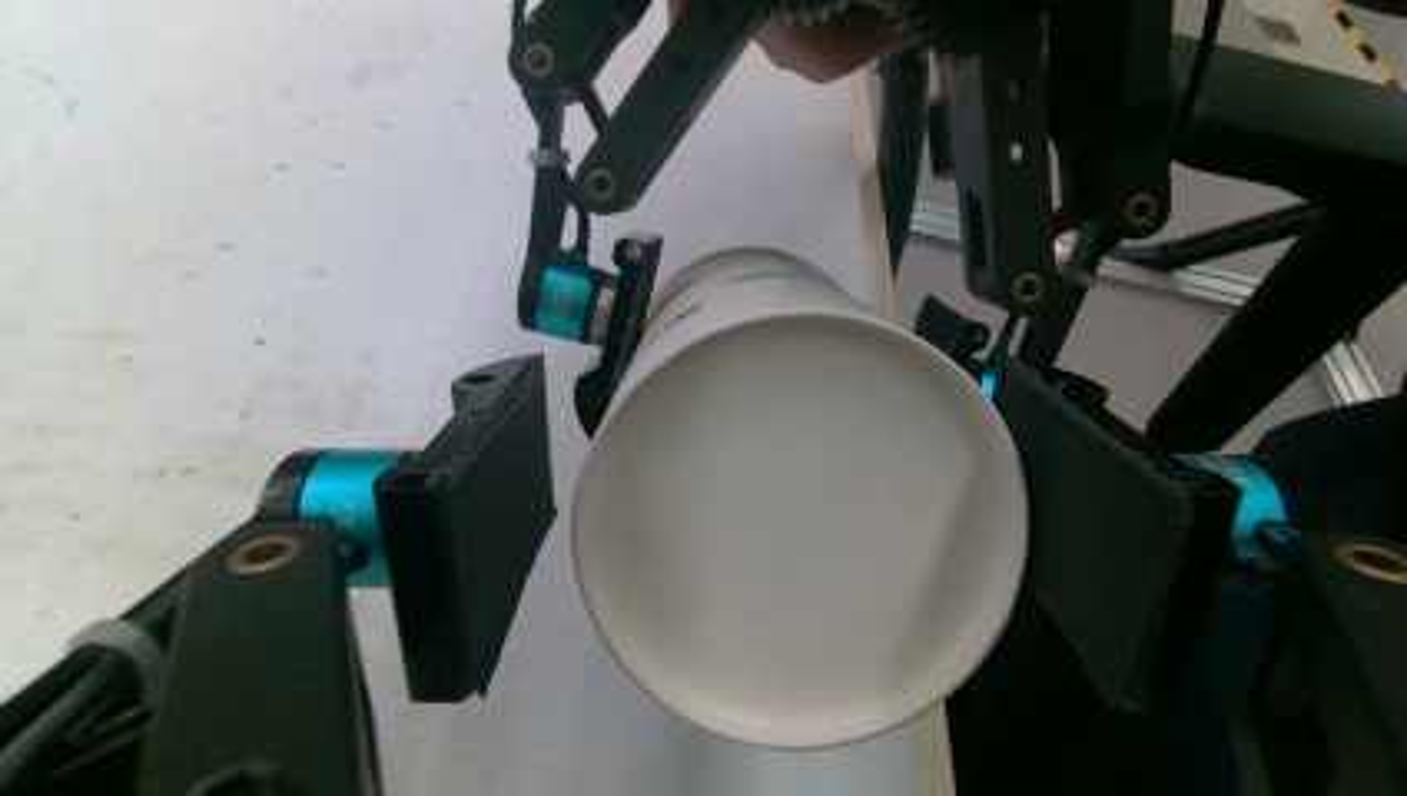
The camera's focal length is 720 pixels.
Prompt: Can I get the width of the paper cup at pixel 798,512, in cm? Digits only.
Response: 5.0

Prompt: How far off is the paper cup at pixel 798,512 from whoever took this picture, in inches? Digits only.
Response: 3.2

